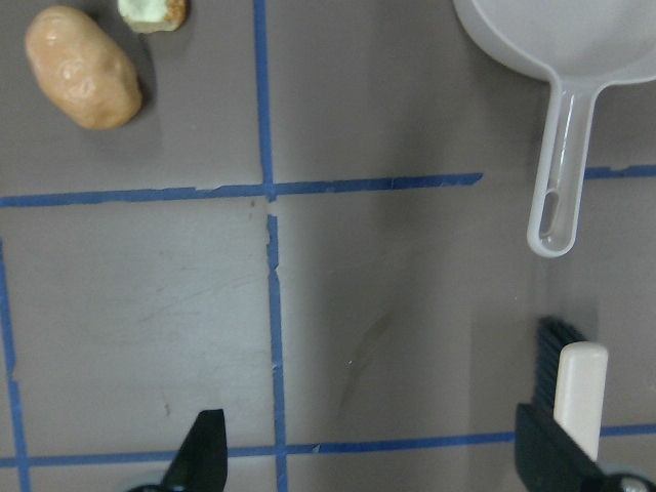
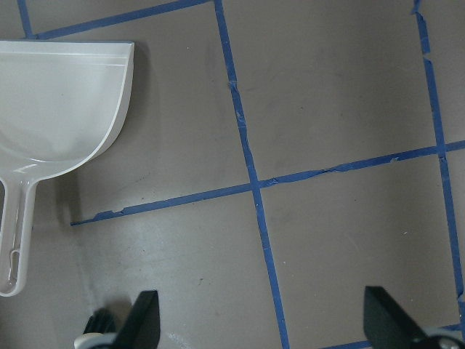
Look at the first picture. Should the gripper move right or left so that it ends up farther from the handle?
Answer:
left
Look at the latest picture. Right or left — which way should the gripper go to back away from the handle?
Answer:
right
